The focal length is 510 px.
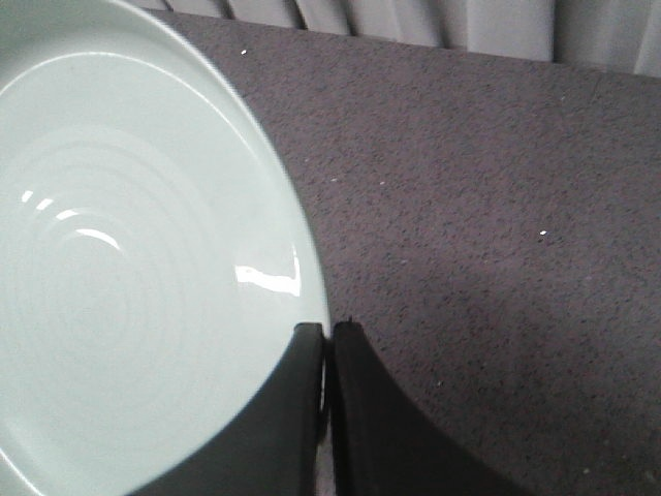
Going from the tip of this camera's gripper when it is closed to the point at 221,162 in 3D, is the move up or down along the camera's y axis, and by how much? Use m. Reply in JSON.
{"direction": "up", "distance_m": 0.050}

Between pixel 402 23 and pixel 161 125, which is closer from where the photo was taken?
pixel 161 125

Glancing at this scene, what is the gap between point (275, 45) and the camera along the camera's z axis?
2.282 ft

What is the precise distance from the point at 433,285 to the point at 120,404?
312mm

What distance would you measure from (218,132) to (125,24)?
4.3 centimetres

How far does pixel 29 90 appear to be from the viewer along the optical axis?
176mm

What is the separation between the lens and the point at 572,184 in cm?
46.0

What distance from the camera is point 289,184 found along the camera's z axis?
13.6 cm

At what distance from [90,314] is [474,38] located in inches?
19.15

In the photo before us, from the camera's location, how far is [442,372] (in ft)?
1.30

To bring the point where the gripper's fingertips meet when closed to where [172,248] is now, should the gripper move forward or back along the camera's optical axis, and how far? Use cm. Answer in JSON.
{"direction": "forward", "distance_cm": 4.0}

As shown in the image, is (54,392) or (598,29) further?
(598,29)

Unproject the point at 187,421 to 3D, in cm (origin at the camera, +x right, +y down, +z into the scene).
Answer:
(-4.5, 6.1, 16.2)

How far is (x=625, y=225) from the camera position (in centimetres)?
42.8

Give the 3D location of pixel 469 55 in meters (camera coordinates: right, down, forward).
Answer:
(0.154, -0.190, 0.565)

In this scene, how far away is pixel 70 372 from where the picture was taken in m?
0.18

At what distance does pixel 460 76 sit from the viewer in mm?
563

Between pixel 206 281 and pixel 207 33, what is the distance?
0.69m

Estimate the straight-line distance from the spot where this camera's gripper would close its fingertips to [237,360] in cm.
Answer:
4.6

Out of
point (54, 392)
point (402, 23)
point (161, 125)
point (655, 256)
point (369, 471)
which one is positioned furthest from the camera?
point (402, 23)

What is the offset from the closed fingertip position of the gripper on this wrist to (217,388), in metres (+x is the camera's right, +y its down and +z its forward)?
(-0.034, 0.019, 0.038)

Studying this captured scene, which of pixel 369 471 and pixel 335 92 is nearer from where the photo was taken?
pixel 369 471

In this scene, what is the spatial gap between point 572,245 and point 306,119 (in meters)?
0.32

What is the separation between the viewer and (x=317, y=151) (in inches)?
22.14

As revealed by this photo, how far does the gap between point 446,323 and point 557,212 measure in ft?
0.46

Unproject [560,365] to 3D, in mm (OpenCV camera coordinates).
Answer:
(169, 101, 378)

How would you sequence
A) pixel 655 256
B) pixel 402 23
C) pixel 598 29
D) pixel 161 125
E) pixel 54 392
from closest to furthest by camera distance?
pixel 161 125
pixel 54 392
pixel 655 256
pixel 598 29
pixel 402 23
